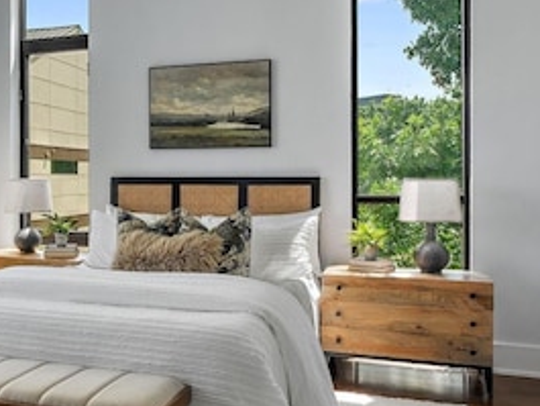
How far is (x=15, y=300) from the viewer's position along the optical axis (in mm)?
2548

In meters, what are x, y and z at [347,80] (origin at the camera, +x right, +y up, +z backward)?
(0.47, 0.79, -4.32)

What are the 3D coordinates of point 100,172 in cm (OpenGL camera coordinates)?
(-127, 23, -468)

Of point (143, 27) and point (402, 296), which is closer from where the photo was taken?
point (402, 296)

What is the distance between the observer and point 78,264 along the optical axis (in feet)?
13.4

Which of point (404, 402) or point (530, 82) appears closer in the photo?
point (404, 402)

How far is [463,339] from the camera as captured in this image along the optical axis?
144 inches

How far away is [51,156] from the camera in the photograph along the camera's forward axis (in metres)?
4.95

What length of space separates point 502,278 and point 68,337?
276cm

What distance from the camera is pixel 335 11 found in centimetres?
431

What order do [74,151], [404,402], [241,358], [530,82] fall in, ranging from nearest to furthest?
[241,358], [404,402], [530,82], [74,151]

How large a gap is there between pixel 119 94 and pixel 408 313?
2496mm

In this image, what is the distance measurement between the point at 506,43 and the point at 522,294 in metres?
1.48

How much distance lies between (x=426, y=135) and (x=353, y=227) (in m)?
0.73

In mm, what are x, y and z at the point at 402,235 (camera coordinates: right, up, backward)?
(813, -208, -4326)

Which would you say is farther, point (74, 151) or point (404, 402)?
point (74, 151)

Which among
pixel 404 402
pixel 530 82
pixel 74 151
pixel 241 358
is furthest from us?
pixel 74 151

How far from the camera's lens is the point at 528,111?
4.06 metres

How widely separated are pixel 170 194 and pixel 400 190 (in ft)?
4.97

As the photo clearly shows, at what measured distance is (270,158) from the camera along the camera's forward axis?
440 cm

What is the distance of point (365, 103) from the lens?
14.3 feet

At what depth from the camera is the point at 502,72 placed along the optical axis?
4.10 metres

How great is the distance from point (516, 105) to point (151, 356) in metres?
2.82
